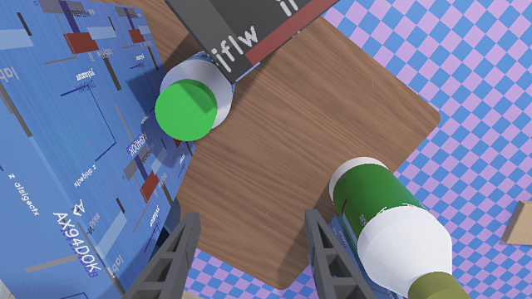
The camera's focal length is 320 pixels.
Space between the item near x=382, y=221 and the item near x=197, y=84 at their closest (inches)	4.8
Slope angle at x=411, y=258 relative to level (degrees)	59
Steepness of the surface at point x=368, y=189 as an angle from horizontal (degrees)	90
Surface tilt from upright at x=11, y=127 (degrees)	90
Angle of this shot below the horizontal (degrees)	68
